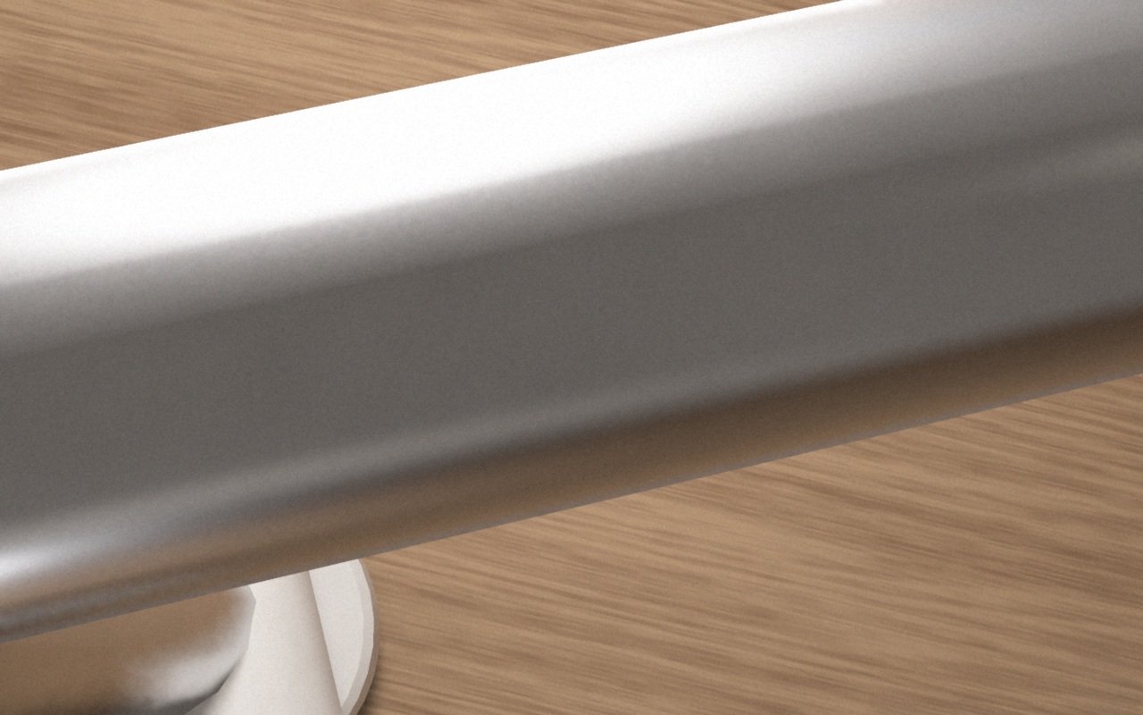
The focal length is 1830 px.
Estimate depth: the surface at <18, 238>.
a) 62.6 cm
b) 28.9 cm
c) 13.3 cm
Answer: b
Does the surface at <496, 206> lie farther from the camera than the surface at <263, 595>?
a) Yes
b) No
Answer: b
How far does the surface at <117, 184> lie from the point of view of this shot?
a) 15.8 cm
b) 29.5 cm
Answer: b
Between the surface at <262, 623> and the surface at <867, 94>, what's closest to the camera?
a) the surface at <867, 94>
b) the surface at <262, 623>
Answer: a
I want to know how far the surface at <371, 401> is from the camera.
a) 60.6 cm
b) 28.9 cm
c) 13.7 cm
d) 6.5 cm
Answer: b
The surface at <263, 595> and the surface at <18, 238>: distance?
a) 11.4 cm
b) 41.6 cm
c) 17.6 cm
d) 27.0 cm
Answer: b
